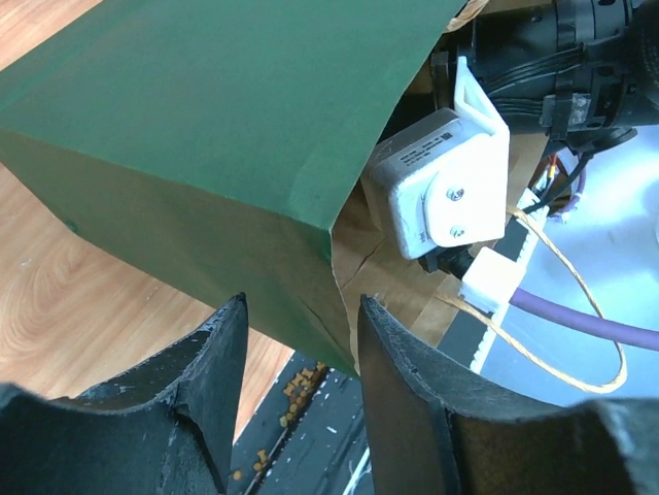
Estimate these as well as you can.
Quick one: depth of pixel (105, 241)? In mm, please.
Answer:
265 millimetres
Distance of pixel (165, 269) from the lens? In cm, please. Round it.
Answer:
23 centimetres
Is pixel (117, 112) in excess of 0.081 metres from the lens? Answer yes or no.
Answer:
Yes
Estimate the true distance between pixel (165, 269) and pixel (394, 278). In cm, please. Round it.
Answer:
12 centimetres
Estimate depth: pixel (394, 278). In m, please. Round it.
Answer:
0.23 metres
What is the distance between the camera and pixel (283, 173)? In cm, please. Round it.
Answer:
13 centimetres
